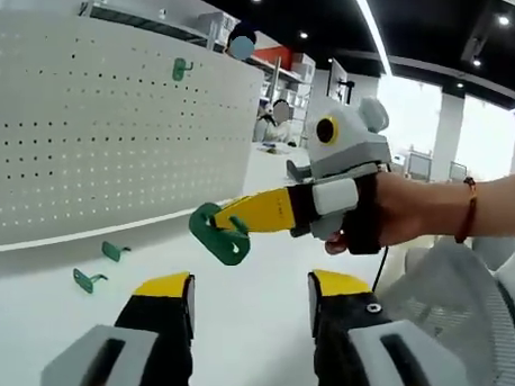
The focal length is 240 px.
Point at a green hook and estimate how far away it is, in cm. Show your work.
Pixel: (218, 235)
Opposite edges: (197, 208), (246, 257)
Size in the image = √((246 - 197)² + (257 - 208)²) = 69 px
True size ≈ 4.3 cm
Distance = focal length × true size / size in the image = 240 × 4.3 / 69 = 15.0 cm
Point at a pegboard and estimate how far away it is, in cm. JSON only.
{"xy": [84, 141], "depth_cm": 31.7}
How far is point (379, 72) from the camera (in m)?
4.788
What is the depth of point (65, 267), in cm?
25.9
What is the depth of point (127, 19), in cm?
191.8
